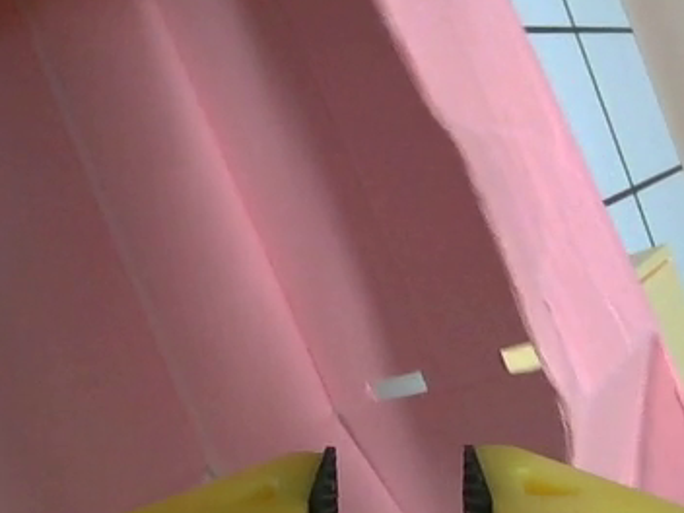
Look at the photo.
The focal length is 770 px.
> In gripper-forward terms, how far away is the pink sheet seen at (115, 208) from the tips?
4.0 inches.
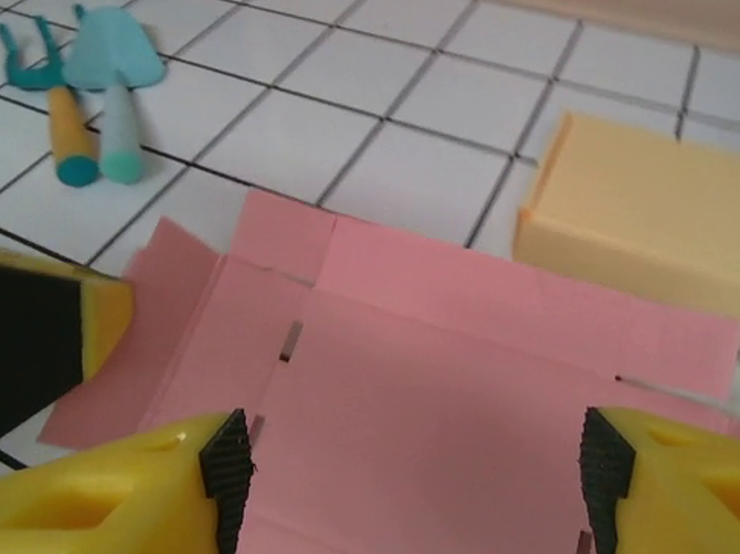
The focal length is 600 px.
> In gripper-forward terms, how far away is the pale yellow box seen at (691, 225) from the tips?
8.5 inches.
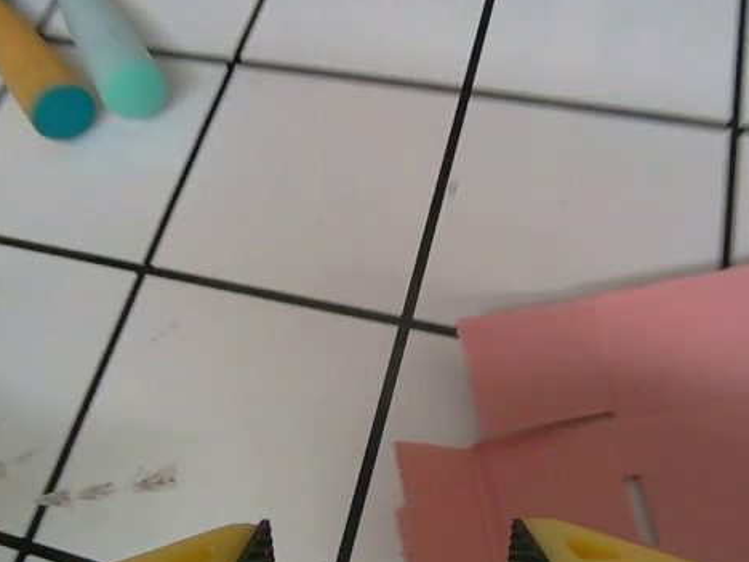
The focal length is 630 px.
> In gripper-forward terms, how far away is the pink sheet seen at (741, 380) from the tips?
3.9 inches.
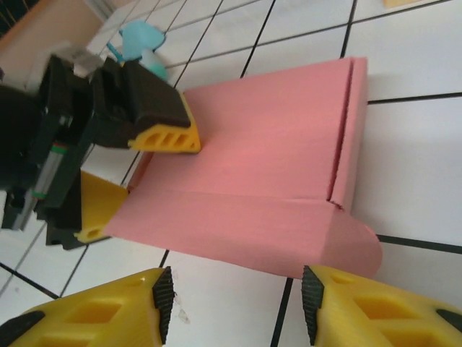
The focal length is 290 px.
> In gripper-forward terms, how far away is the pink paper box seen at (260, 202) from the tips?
2.4 inches.
